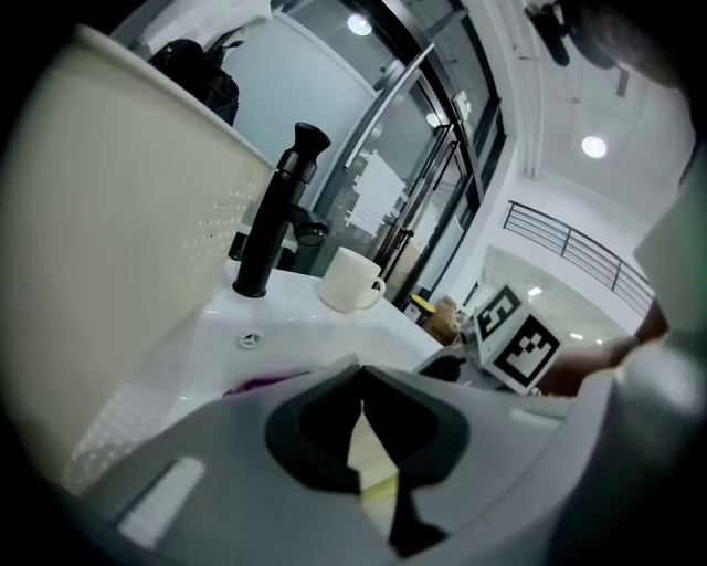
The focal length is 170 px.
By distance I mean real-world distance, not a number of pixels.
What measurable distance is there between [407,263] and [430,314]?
0.975m

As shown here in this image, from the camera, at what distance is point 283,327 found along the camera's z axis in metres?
0.196

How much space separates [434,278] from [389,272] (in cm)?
153.7

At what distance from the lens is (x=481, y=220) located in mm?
2476

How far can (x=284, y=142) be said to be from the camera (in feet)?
2.327

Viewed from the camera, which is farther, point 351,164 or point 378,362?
point 351,164

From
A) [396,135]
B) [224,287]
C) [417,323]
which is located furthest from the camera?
[417,323]

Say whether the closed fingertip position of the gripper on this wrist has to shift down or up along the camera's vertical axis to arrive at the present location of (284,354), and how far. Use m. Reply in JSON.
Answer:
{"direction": "down", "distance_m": 0.046}

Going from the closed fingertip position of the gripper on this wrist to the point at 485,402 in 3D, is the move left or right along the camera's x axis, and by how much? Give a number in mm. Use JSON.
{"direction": "right", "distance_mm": 40}

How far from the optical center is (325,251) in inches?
47.72

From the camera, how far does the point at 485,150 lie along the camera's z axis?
6.709ft

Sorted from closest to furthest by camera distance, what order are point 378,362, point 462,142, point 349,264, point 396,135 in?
point 349,264 < point 378,362 < point 396,135 < point 462,142

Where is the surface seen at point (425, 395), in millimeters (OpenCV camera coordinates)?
(29, 49, 61)

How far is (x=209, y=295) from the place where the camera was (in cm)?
13.7

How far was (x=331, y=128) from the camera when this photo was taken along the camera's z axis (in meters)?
0.800

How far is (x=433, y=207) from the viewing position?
1.756 m

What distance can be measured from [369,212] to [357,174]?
0.323 m

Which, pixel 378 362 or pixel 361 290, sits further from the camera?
pixel 378 362

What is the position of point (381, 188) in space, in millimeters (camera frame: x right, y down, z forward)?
(188, -740, 1212)

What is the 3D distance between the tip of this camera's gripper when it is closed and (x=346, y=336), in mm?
177

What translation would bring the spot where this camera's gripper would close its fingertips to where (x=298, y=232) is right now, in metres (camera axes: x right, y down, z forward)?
(-0.053, -0.091, 0.011)

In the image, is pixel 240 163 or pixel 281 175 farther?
pixel 281 175

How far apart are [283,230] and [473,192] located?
318.6 centimetres

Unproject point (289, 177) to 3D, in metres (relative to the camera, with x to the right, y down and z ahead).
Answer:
(-0.073, -0.112, 0.154)

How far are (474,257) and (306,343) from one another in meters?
3.323

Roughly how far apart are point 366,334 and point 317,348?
10.4cm

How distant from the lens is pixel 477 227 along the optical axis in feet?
8.231
